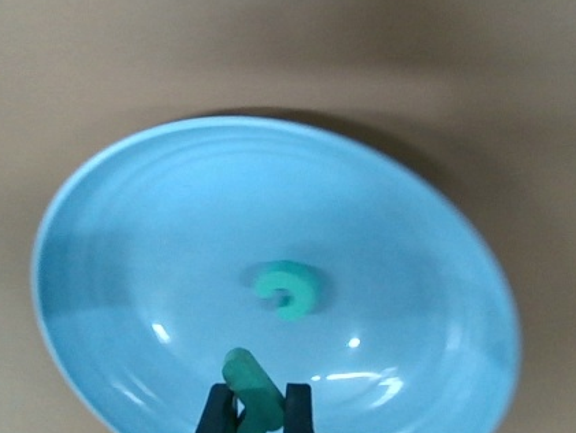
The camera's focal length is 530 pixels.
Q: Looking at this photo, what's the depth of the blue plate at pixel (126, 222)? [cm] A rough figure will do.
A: The depth is 22 cm.
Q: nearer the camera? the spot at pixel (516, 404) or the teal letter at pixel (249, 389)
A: I'd say the teal letter at pixel (249, 389).
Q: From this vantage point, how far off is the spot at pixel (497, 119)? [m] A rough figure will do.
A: 0.18 m, roughly.
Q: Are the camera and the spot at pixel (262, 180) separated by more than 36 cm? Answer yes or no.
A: No
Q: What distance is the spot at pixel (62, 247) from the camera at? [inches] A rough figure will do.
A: 9 in from the camera.
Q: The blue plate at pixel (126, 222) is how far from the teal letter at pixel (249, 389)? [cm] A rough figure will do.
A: I'd say 10 cm.
